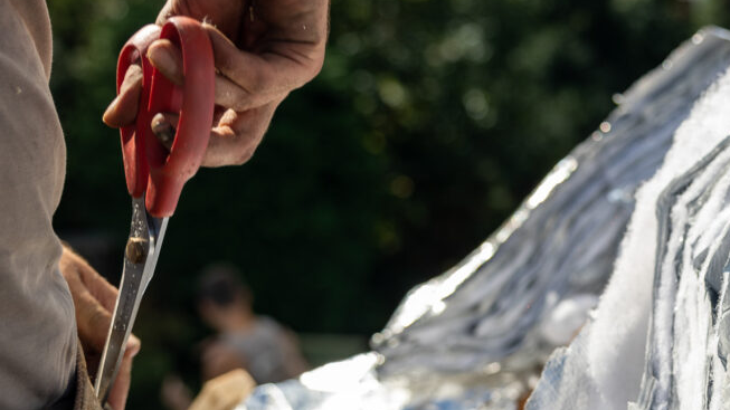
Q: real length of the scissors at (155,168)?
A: Looks like 230 mm.
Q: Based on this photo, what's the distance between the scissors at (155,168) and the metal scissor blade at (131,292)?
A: Best guess: 76 mm.
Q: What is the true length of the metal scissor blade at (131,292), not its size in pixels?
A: 123 mm end to end.
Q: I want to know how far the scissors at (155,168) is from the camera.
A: Roughly 969 mm.
